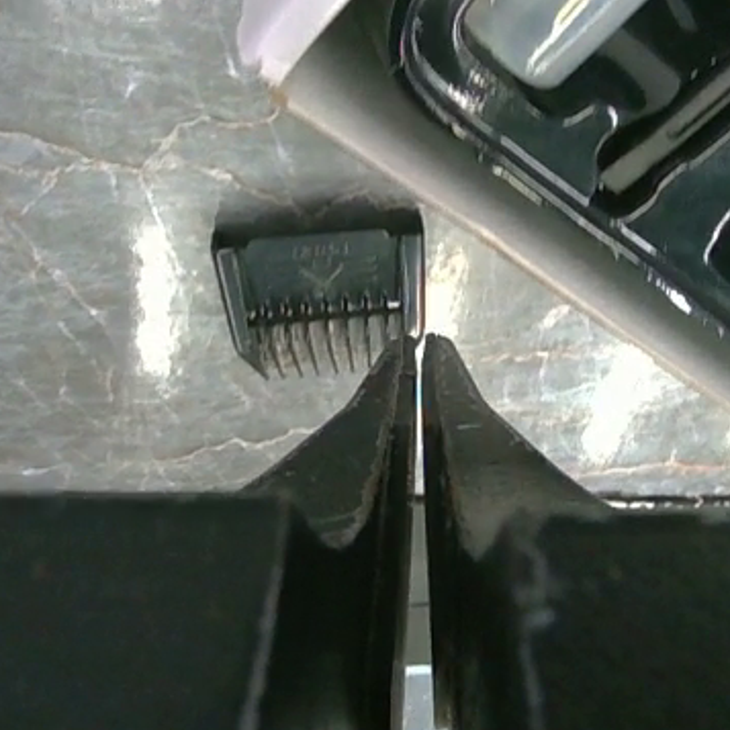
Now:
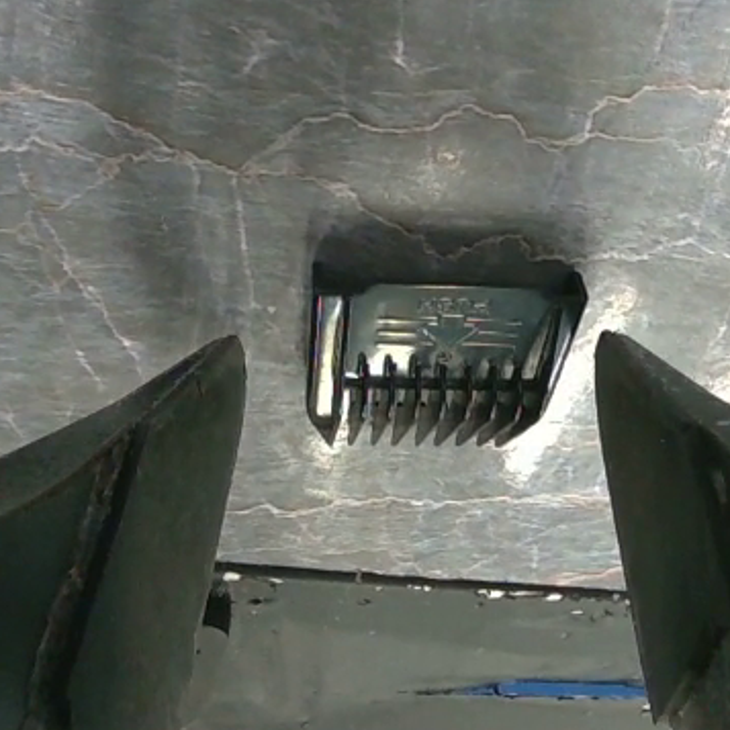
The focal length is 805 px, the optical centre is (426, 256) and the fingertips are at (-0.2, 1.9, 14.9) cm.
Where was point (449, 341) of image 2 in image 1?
[324, 279]
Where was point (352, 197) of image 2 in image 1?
[229, 178]
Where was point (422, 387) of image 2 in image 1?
[310, 319]
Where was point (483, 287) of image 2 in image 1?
[340, 233]
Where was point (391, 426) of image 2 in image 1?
[310, 358]
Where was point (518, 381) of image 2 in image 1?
[385, 305]
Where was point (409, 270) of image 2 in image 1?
[287, 229]
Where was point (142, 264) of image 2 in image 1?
[90, 249]
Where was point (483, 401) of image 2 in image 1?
[368, 326]
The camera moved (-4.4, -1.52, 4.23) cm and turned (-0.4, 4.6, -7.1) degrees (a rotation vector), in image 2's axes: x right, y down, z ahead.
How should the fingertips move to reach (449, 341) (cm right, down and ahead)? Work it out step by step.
Match in image 1: (324, 279)
Lens distortion: small
Corrected for the turn = (324, 279) rotated by (0.4, -4.6, 7.1) degrees = (256, 257)
Disparity in x = 256 - 449 = -193 px
Pixels from centre = 256 - 426 = -170 px
Depth = (focal length × move right - pixels from centre × move ahead) / disparity = (805 × (-4.4) - (-170) × 4.23) / (-193) = (-3542 - (-719.1)) / (-193) = -2822.9 / (-193) = 14.6 cm
Right of the camera = (x - centre x) × depth / focal length = (449 - 426) × 14.6 / 805 = 0.4 cm
Down from the camera = (y - centre y) × depth / focal length = (341 - 256) × 14.6 / 805 = 1.5 cm
Offset = (right, down, depth) - fingertips = (0.4, 1.5, 14.6) - (-0.2, 1.9, 14.9) = (0.6, -0.4, -0.3) cm
If I closed now, would that point be between the fingertips? yes
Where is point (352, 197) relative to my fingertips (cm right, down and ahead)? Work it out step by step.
Match in image 1: (229, 178)
Lens distortion: small
Corrected for the turn = (229, 178) rotated by (0.4, -4.6, 7.1) degrees = (171, 142)
Disparity in x = 171 - 352 = -181 px
Pixels from centre = 171 - 426 = -255 px
Depth = (focal length × move right - pixels from centre × move ahead) / disparity = (805 × (-4.4) - (-255) × 4.23) / (-181) = (-3542 - (-1078.65)) / (-181) = -2463.35 / (-181) = 13.6 cm
Right of the camera = (x - centre x) × depth / focal length = (352 - 426) × 13.6 / 805 = -1.3 cm
Down from the camera = (y - centre y) × depth / focal length = (197 - 256) × 13.6 / 805 = -1.0 cm
Offset = (right, down, depth) - fingertips = (-1.3, -1.0, 13.6) - (-0.2, 1.9, 14.9) = (-1.1, -2.9, -1.3) cm
If I closed now, would that point be between the fingertips? no
